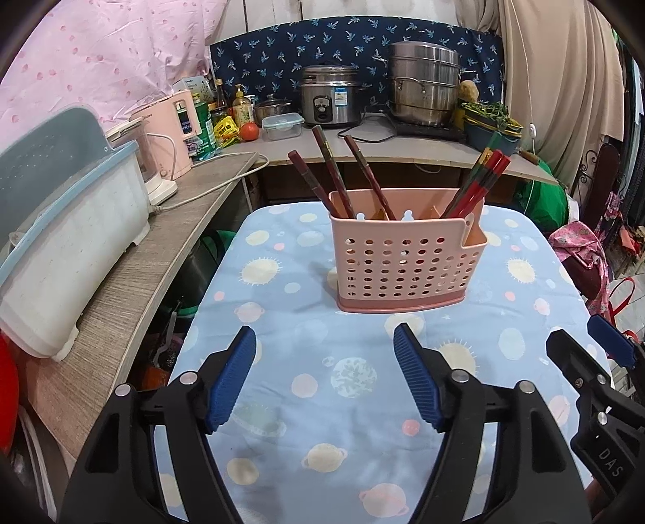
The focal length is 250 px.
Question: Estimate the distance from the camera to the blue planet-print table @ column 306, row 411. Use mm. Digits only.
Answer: 232

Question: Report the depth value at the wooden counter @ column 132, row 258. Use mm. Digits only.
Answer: 346

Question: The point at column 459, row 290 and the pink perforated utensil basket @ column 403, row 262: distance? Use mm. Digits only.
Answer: 112

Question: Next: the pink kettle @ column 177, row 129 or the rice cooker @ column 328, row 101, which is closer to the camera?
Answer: pink kettle

